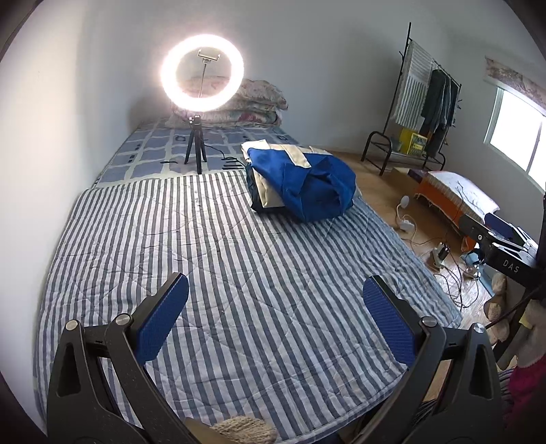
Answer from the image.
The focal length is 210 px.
- From this vantage point, how far off is the spot at pixel (291,121)?
- 68.2 inches
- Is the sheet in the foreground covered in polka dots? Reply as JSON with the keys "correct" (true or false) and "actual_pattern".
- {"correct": false, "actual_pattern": "stripes"}
- How far into the scene is the garment at (301,183), counting from the camera?
- 21.1 inches
- how far is it the spot at pixel (391,118) to the garment at (301,183)
- 75.3 inches
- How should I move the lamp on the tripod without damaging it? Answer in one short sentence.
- Hold it by the stand rather than the glowing ring, and keep it upright.
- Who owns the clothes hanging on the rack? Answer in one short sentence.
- The photo can't tell me who owns them.
